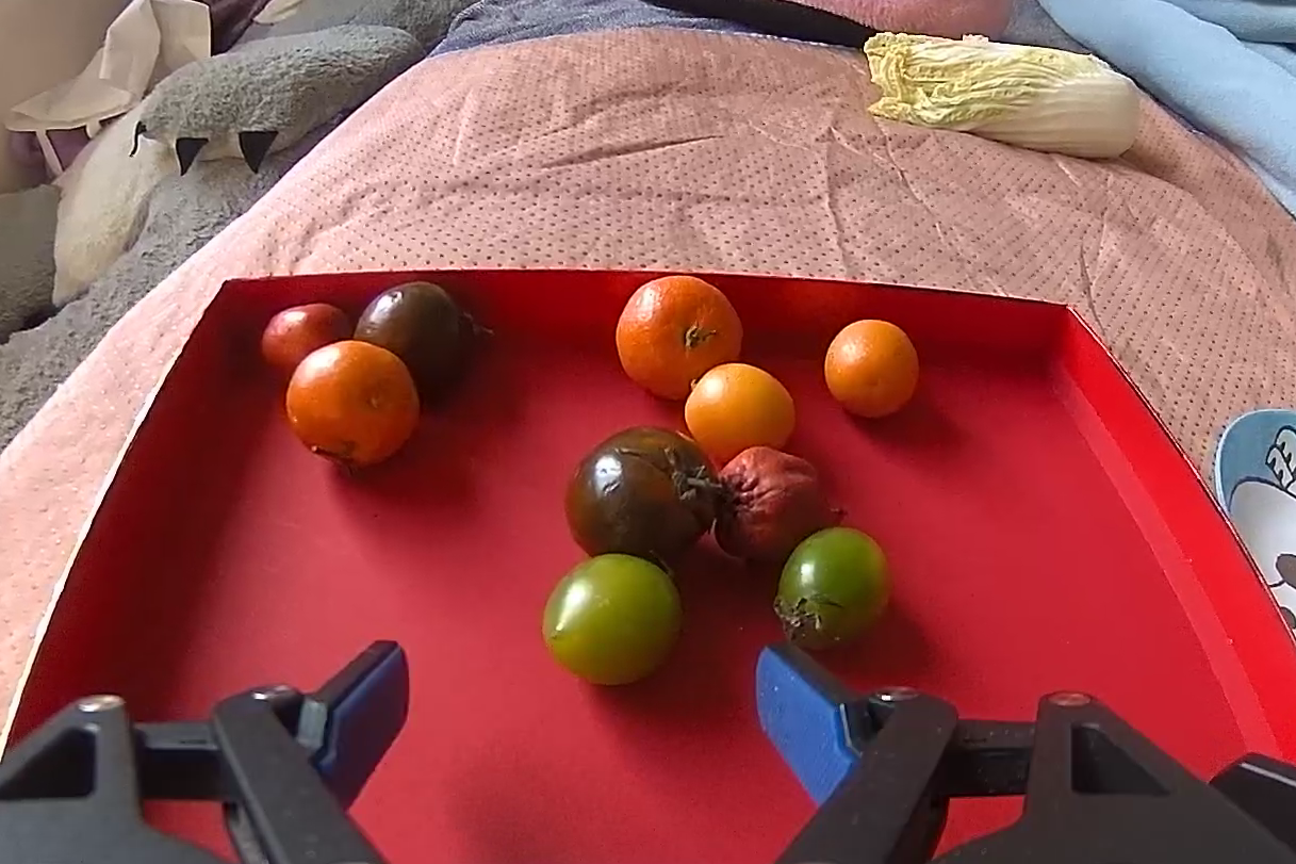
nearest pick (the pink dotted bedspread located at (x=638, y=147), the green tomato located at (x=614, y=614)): the green tomato
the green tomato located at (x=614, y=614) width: 3.0 cm
